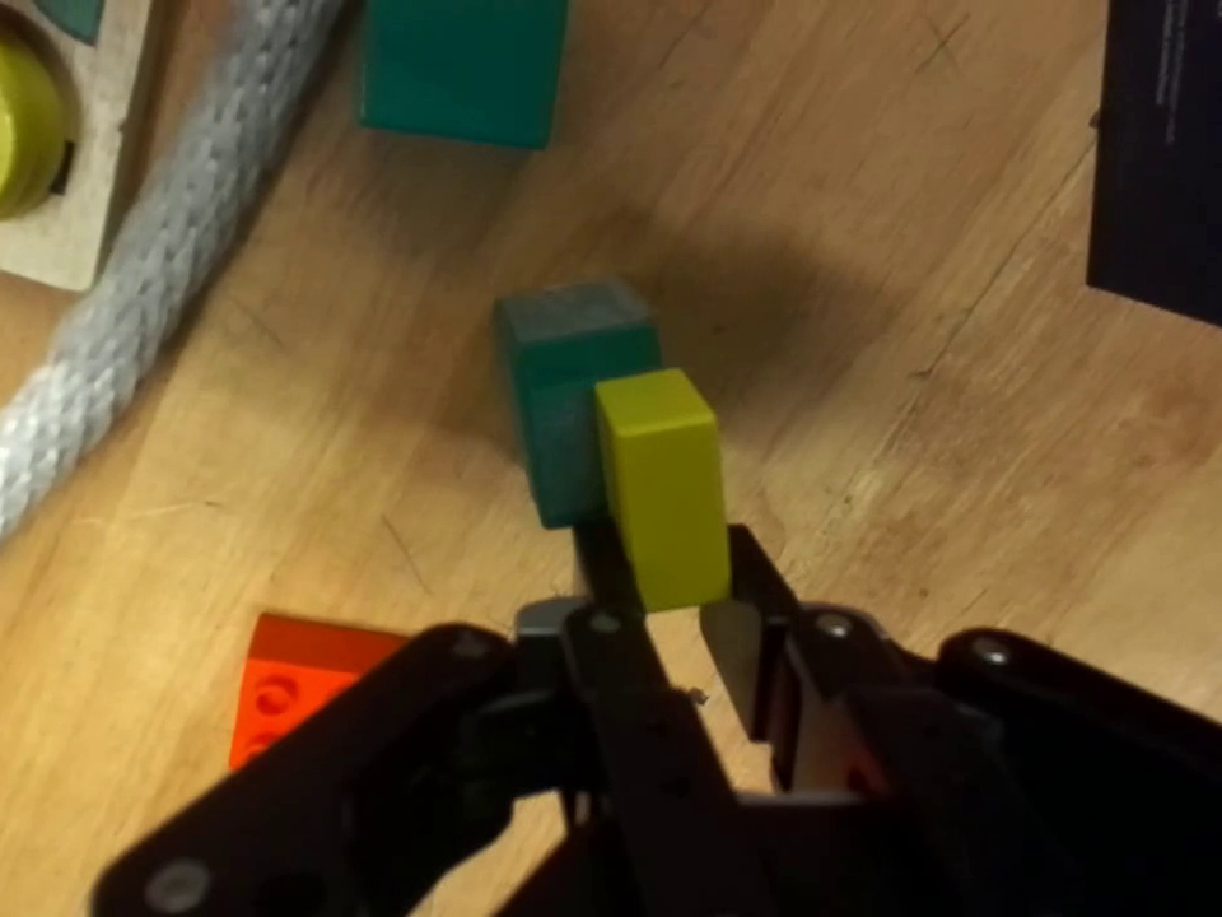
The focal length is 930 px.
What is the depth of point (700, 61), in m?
0.185
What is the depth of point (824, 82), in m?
0.188
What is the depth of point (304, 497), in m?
0.215
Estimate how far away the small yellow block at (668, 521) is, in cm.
15.8
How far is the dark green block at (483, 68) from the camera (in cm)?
15.8
